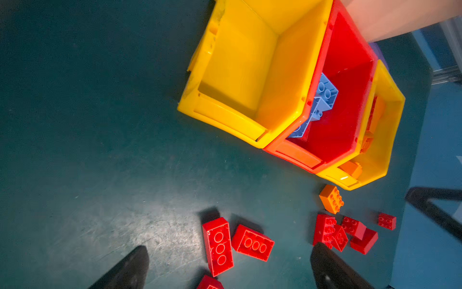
If every pixel's x is replaced by image width minus x, does the orange brick located at (331, 198) then sit to the right or left of the red lego located at (215, 229)? -> Left
In a depth map from this camera where larger values mean farther, would the red lego located at (215, 229) have a smaller value than the orange brick located at (331, 198)? -> Yes
Is this statement false or true: the orange brick located at (331, 198) is not to the left of the red lego located at (215, 229)? -> True
Towing the red lego located at (215, 229) and the orange brick located at (331, 198) away from the lens together, is the orange brick located at (331, 198) the trailing one? -> No
